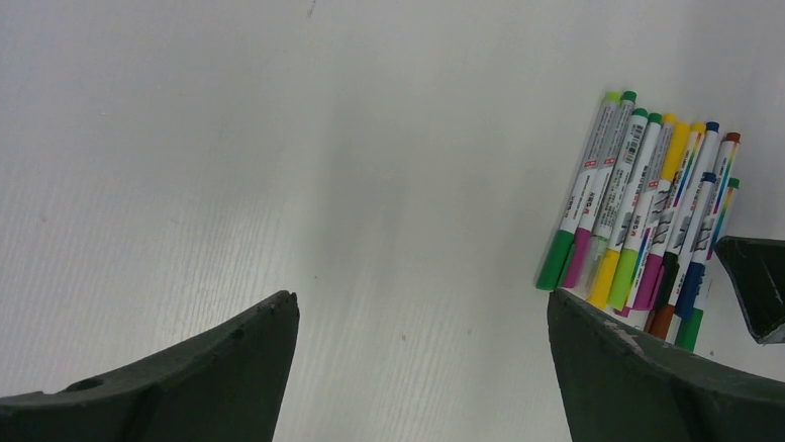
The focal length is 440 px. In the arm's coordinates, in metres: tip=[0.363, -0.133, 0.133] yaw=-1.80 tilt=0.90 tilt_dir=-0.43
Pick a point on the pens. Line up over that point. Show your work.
Pens: pixel (644, 223)
Where the gripper would land: (376, 274)
Gap right in the image ≈ 0.178 m
Gap up in the image ≈ 0.030 m
Image right, in the arm's axes = (cos(yaw), sin(yaw)) = (cos(-1.80), sin(-1.80)) = (-0.227, -0.974)
Image up, in the arm's axes = (-sin(yaw), cos(yaw)) = (0.974, -0.227)
Move = gap right · image right + gap up · image up = 0.178 · (-0.227, -0.974) + 0.030 · (0.974, -0.227) = (-0.011, -0.180) m
Goal = tip + move = (0.363, -0.133) + (-0.011, -0.180) = (0.352, -0.313) m
Length of the move = √((-0.011)² + (-0.180)²) = 0.180 m
Already lined up (within 0.02 m)? 0.180 ≥ 0.02, so no
